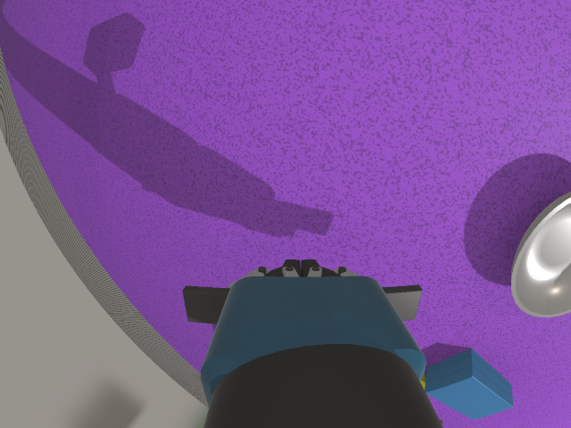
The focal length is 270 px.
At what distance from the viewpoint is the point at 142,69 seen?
6.78 inches

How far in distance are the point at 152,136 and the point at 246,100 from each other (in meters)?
0.10

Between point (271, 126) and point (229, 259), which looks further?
point (229, 259)

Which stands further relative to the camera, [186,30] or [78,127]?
[78,127]

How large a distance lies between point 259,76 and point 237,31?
3.2 cm

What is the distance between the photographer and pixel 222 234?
0.735ft

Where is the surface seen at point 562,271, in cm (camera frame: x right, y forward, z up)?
(19.3, 11.5, -4.0)

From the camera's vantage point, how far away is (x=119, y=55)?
173 millimetres

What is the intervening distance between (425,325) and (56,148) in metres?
0.50

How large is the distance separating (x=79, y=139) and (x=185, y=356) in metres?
0.42

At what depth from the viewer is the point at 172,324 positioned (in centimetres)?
38.2

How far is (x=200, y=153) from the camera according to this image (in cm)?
19.1

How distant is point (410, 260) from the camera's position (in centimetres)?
16.8

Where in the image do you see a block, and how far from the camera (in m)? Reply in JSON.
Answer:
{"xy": [468, 385], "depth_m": 0.165}

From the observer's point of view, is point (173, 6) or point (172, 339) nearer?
point (173, 6)

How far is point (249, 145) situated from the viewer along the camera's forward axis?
172mm

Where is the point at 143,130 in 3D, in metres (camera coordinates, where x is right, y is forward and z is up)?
(-0.122, 0.203, 0.071)

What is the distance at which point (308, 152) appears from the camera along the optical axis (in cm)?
15.9

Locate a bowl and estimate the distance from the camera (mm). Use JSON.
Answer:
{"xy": [545, 263], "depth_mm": 120}
